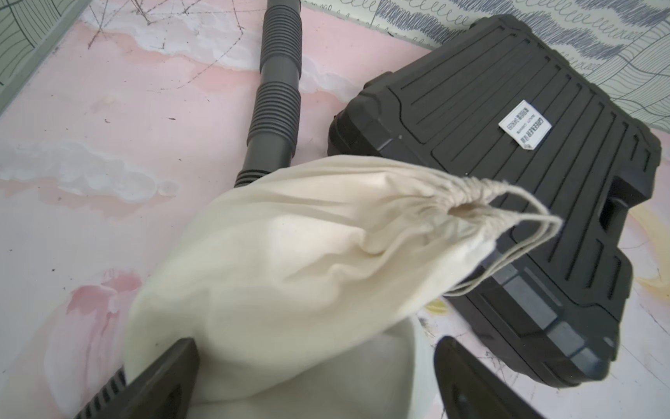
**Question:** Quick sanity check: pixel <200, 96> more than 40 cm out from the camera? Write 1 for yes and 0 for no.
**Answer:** 0

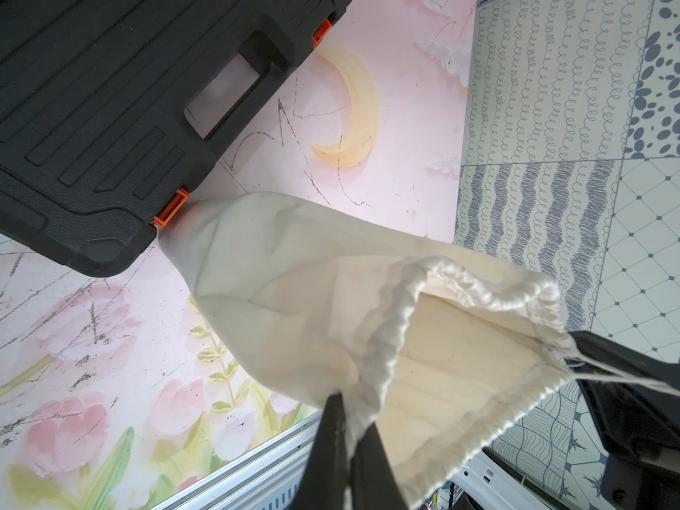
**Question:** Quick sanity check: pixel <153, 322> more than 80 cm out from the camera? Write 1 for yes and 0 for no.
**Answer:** 0

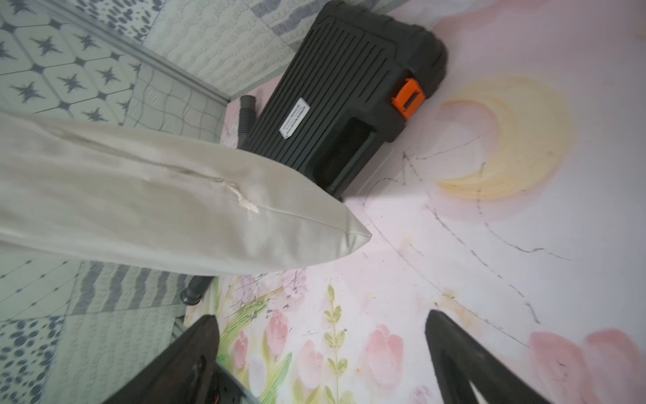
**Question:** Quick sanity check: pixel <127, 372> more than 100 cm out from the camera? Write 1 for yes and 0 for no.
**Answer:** 0

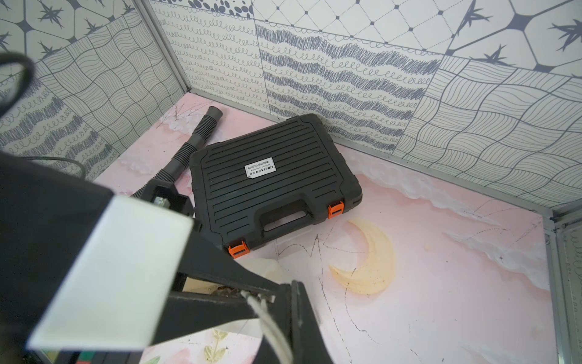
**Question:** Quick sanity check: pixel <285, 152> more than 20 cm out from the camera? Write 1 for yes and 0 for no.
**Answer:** 1

